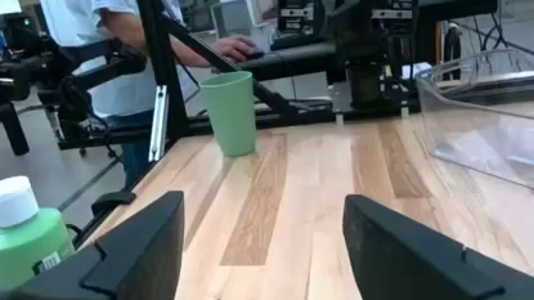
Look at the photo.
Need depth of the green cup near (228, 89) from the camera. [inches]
24.9 inches
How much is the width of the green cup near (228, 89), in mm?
71 millimeters
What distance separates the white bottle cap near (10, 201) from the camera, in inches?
9.7 inches
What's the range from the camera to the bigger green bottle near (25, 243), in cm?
24.5 centimeters
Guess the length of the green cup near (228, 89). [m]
0.139 meters
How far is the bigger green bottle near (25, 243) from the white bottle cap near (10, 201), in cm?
2.6 centimeters
